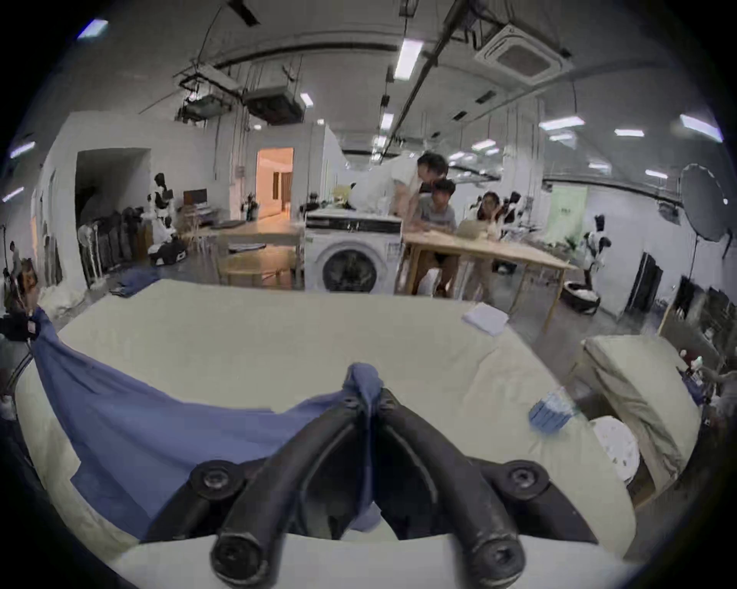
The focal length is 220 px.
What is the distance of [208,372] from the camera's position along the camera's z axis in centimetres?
41.8

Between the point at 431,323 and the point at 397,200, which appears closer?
the point at 431,323

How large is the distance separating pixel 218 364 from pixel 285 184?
638.6cm

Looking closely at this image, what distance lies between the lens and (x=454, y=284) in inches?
89.24

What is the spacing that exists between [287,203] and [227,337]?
6187 mm

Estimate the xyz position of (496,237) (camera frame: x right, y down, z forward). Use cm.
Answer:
(125.1, -55.5, 185.5)

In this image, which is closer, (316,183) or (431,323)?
(431,323)

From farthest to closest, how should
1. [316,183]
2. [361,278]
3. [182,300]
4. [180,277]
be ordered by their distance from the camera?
1. [316,183]
2. [180,277]
3. [361,278]
4. [182,300]

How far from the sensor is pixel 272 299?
81.0 centimetres

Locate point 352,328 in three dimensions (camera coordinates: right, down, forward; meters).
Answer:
(-0.050, 0.106, 0.677)

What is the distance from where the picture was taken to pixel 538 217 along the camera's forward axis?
15.203ft

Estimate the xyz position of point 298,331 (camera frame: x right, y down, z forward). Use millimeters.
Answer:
(-210, 111, 632)

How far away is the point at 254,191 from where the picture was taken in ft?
17.46

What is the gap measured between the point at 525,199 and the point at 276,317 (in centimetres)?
680.4

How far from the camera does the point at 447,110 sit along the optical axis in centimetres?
605.2

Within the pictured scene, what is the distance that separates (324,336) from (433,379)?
1.072ft

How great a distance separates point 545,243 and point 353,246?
4355 millimetres

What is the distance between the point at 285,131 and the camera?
15.288 feet

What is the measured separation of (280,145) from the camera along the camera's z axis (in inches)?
190.25

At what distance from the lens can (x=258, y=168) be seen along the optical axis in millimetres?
5175

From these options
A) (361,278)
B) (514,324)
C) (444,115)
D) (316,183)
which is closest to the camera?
(361,278)

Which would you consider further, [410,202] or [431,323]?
[410,202]

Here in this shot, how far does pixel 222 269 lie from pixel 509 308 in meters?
2.98
